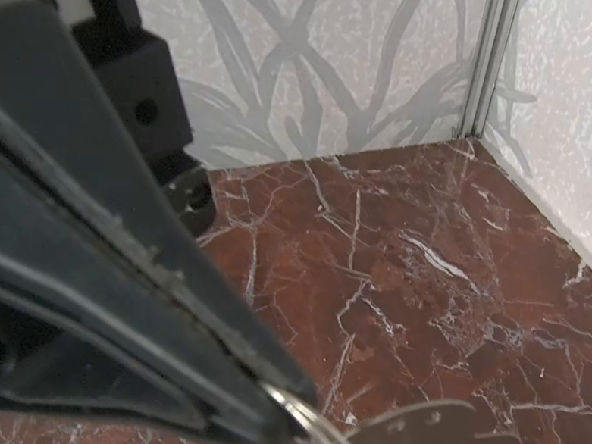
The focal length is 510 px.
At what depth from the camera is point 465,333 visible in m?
0.506

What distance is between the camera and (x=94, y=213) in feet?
0.282

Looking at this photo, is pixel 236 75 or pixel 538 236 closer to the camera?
pixel 538 236

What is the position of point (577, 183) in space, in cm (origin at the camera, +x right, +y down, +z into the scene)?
(37.8, -5.3, 64.3)

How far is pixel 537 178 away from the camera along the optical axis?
2.341ft

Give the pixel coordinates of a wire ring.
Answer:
(324, 427)

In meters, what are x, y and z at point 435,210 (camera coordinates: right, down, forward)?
(0.183, -0.015, 0.659)

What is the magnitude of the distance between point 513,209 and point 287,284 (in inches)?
12.94

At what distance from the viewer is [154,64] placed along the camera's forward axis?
0.148 m

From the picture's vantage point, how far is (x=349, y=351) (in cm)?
49.2

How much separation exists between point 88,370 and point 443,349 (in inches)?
17.18

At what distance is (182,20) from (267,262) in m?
0.278

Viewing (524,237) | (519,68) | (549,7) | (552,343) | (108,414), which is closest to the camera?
(108,414)

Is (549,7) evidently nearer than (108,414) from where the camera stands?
No

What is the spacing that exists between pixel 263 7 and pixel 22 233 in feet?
2.113

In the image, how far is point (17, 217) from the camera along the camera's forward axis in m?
0.083

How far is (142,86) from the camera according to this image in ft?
0.485

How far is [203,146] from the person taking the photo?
29.96 inches
